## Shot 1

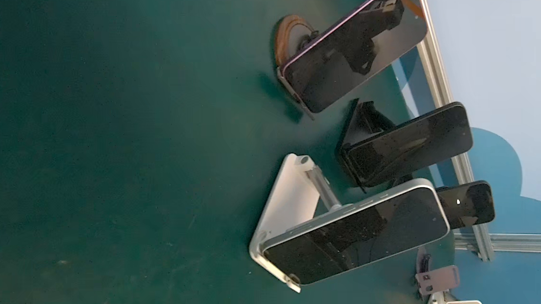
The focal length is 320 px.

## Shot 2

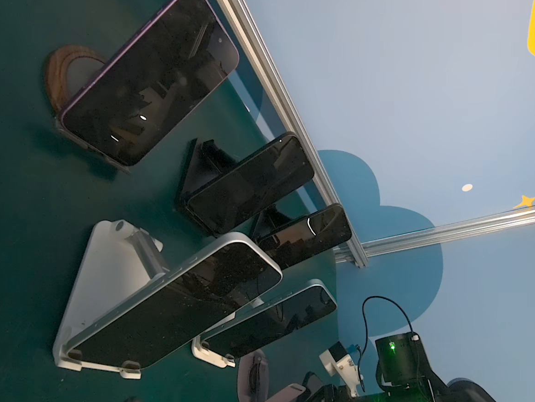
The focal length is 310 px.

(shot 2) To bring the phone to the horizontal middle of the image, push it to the right.
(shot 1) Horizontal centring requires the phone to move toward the left.
